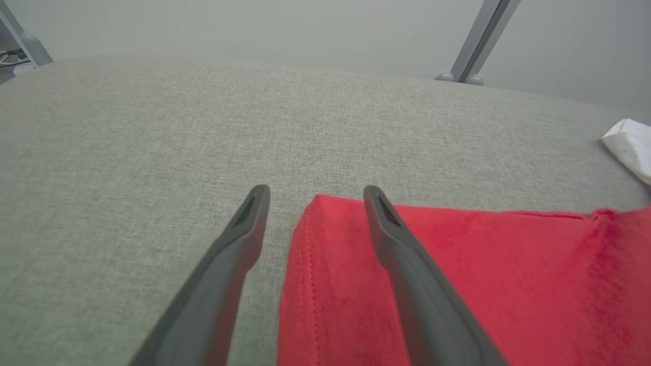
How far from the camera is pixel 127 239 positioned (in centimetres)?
12.2

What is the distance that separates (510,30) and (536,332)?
0.575m

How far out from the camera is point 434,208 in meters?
0.142

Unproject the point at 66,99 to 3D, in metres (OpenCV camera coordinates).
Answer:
(-0.222, -0.066, 0.202)

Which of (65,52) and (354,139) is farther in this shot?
(65,52)

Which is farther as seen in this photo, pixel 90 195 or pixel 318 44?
pixel 318 44

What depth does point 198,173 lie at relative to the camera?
152 mm

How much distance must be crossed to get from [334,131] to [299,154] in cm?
3.7

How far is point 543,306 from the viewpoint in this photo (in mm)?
111

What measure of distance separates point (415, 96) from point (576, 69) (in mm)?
545

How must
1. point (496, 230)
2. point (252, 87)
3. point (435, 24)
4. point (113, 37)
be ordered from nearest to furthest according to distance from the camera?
point (496, 230)
point (252, 87)
point (435, 24)
point (113, 37)

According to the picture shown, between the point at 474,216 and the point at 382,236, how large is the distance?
8.5 centimetres

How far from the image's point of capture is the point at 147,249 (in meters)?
0.119

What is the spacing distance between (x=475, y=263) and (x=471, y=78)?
559mm

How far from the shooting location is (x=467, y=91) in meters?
0.257

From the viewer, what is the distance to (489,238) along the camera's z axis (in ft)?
0.427

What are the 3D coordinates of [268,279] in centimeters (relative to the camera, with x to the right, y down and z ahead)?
(-2.6, 4.8, 11.4)

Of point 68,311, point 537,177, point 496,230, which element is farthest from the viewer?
point 537,177

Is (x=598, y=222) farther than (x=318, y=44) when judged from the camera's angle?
No

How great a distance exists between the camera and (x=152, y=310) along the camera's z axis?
0.337 feet

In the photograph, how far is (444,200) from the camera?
5.91 inches

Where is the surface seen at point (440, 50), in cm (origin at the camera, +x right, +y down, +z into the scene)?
(23.6, -25.7, 50.2)

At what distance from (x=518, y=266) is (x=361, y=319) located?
0.087m
